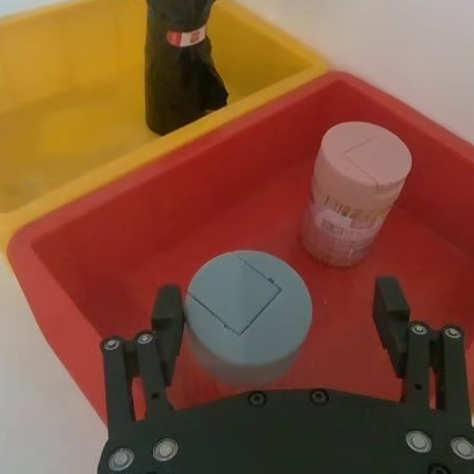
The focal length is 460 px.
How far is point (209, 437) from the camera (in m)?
0.105
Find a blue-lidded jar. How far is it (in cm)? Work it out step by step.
Pixel: (241, 311)
Opposite edges: (249, 250), (249, 367)
Size in pixels = 367 - 250 = 117 px
Physical size ≈ 4.6 cm
Distance from the camera = focal length × physical size / size in pixels = 460 × 4.6 / 117 = 18.1 cm
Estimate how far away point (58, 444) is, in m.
0.210
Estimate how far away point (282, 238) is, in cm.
29.6
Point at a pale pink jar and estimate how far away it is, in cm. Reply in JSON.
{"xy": [356, 194], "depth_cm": 23.4}
